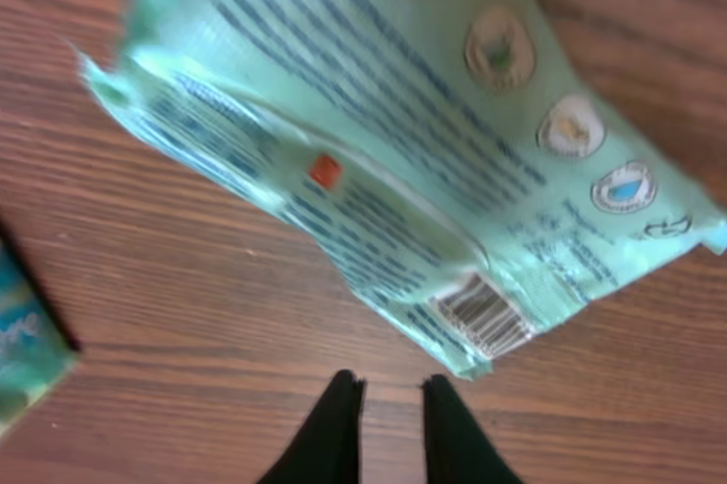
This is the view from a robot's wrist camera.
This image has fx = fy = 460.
- Compute the distance along the gripper's forward axis from the finger tips to the green packet at (x=14, y=354). Use centimeters. Round it.
- 4cm
- I need to line up with the green packet at (x=14, y=354). How far sideways? Use centimeters. Round it.
- left: 13cm
